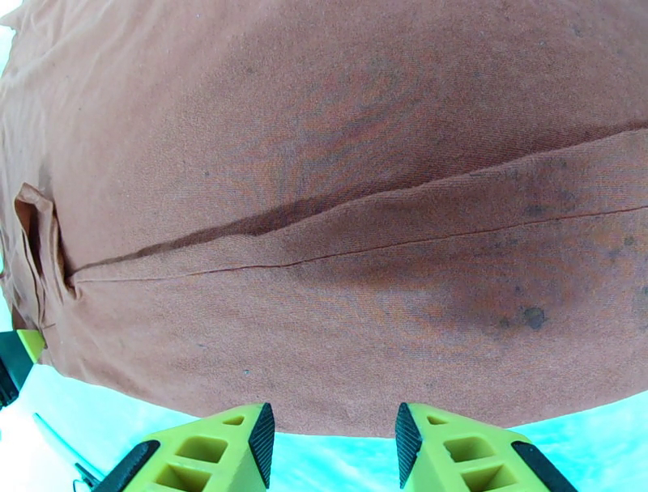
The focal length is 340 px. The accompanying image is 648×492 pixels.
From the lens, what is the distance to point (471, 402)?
123 millimetres

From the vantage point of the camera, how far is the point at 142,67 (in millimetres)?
137

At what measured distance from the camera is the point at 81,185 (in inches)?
6.62

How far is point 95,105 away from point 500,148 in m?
0.215

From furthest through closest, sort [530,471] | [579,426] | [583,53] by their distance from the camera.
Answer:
[579,426] > [583,53] > [530,471]

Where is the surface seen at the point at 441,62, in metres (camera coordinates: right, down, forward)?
(0.037, -0.064, 0.101)

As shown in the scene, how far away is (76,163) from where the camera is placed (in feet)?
0.547

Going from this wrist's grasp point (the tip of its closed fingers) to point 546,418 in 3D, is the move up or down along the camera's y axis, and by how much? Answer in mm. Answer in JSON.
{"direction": "down", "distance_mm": 28}

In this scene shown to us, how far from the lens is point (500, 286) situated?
0.111 metres

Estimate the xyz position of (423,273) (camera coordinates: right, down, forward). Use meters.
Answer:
(0.032, 0.009, 0.119)

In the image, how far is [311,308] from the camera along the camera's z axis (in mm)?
135

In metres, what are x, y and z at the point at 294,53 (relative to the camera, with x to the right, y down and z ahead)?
(-0.015, -0.075, 0.115)

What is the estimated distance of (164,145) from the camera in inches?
5.53

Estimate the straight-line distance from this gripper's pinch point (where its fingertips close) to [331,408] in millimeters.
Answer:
59

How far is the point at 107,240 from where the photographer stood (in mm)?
168

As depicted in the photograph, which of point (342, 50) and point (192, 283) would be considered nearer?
point (342, 50)

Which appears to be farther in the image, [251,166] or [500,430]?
[251,166]

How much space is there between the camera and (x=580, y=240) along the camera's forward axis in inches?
3.87

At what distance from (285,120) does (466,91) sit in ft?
0.219

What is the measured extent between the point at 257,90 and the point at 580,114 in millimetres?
124

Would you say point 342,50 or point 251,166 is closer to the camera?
point 342,50

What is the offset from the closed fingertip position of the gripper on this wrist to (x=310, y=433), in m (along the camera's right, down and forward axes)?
(-0.014, 0.043, 0.061)

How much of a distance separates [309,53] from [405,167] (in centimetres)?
5.7

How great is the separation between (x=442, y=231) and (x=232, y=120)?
0.304 ft

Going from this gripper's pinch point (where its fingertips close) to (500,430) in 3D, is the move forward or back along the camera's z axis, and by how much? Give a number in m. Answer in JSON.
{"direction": "back", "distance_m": 0.024}

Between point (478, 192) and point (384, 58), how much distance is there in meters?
0.057

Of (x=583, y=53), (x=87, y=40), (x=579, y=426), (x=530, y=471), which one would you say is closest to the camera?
(x=530, y=471)
